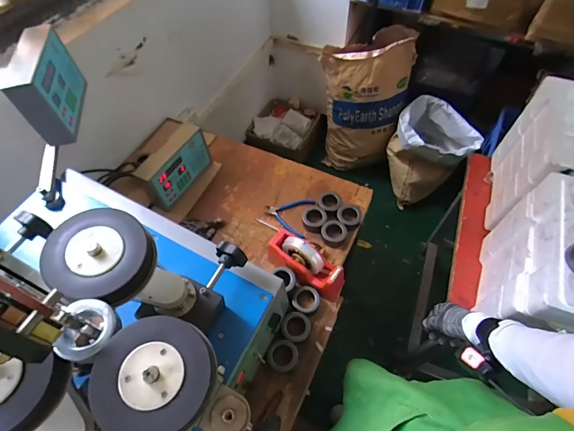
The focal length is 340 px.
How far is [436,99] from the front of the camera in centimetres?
153.8

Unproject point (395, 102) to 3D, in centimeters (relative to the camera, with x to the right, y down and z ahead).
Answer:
(48.9, -51.1, 155.5)

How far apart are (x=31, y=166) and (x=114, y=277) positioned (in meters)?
0.558

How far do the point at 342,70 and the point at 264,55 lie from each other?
45.0 centimetres

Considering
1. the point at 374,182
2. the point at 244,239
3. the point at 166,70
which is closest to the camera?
the point at 244,239

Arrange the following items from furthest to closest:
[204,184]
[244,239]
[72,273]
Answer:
[204,184] → [244,239] → [72,273]

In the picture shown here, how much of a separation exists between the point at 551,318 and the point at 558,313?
2.6 cm

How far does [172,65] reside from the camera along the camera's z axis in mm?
1194

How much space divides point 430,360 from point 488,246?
56.0cm

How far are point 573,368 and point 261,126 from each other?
5.487 feet

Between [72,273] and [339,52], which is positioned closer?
[72,273]

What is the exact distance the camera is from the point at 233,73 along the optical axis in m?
1.470

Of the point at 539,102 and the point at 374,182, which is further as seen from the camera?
the point at 374,182

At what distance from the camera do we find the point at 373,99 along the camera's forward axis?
1.508m

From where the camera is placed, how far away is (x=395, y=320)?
146.3 cm

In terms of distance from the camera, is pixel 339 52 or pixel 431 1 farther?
pixel 339 52

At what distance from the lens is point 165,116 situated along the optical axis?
1.236 metres

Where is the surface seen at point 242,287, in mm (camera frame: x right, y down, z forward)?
(-87, 141, 677)

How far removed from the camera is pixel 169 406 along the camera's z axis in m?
0.382

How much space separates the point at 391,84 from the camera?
4.880 ft

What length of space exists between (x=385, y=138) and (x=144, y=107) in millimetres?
1067

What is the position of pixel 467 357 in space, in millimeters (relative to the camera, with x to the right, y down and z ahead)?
(278, 218, 527)

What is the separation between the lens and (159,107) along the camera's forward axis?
3.928 feet
